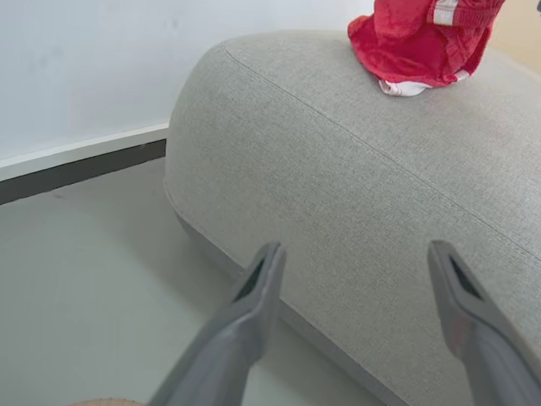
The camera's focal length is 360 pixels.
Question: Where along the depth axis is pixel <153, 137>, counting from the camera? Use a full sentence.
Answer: From the viewpoint of this photo, pixel <153, 137> is 72.3 centimetres away.

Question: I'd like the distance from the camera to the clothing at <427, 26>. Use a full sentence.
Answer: Measured from the camera, the clothing at <427, 26> is 34.7 centimetres away.

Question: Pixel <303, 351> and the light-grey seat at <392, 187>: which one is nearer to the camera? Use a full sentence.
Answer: From the camera's viewpoint, the closer of pixel <303, 351> and the light-grey seat at <392, 187> is the light-grey seat at <392, 187>.

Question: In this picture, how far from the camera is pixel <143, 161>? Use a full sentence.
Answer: The camera sees pixel <143, 161> at a depth of 73.9 centimetres.

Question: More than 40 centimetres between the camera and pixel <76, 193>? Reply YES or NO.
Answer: YES

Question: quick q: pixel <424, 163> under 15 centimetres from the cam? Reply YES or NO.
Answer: NO

